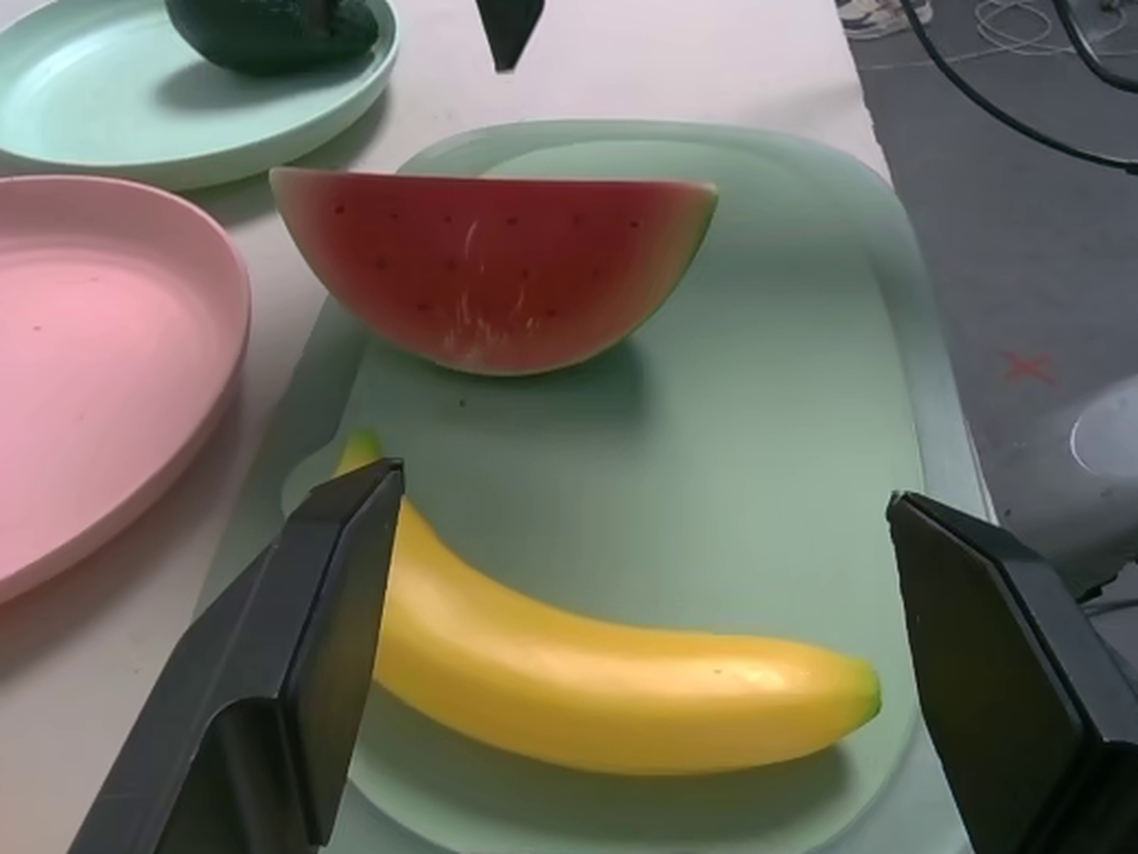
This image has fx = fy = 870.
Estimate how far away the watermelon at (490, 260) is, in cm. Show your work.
Real size ≈ 6.1 cm
Edge pixels: (487, 373), (493, 181)
Size in the image = √((493 − 487)² + (373 − 181)²) = 192 px
Depth = focal length × real size ÷ size in the image = 870 × 6.1 ÷ 192 = 27.6 cm
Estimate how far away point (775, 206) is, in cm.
34.8
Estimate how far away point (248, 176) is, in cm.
36.3
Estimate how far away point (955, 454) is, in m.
0.267
